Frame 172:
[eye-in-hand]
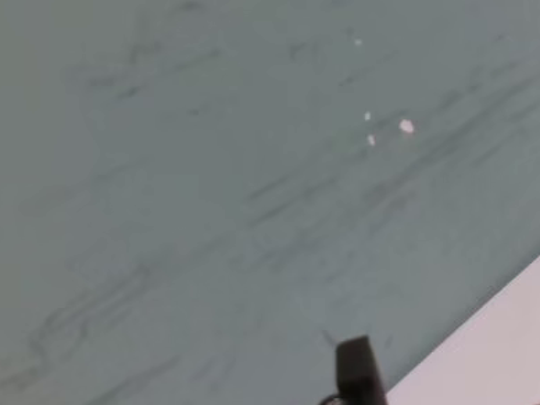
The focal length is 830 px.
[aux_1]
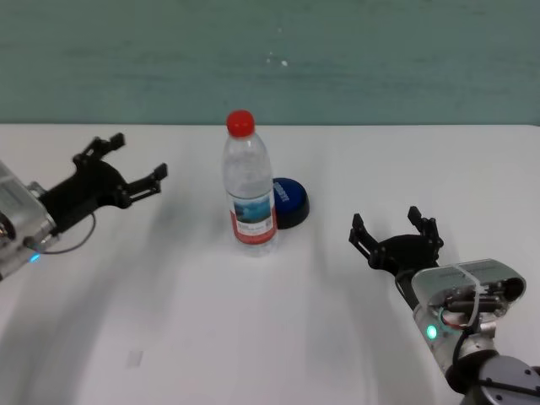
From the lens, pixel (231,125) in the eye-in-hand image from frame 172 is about forty-three centimetres away.
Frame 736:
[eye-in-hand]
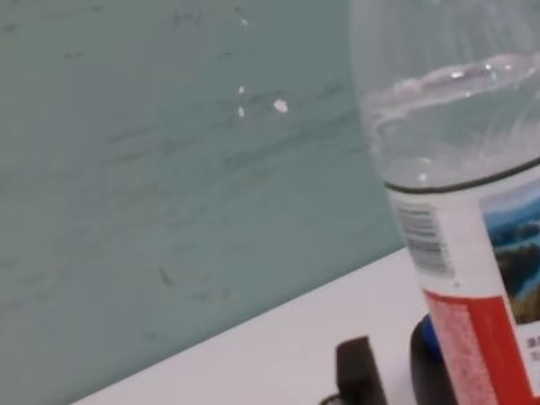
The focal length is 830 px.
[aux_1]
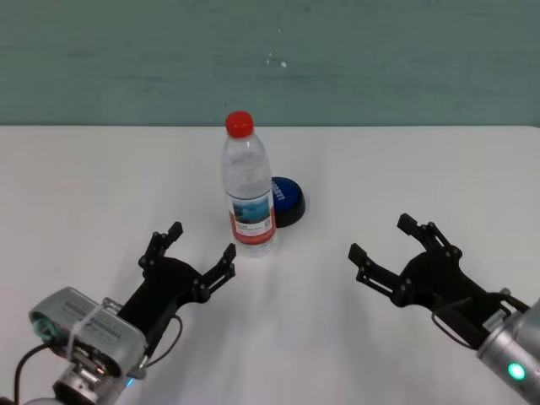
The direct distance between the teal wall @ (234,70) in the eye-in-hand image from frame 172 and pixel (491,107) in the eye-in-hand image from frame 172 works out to eighteen centimetres.
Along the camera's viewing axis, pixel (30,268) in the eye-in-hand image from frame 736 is fifty centimetres out.
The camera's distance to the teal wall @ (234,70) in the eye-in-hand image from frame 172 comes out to forty-three centimetres.
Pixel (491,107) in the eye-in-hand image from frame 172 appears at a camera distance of fifty-two centimetres.
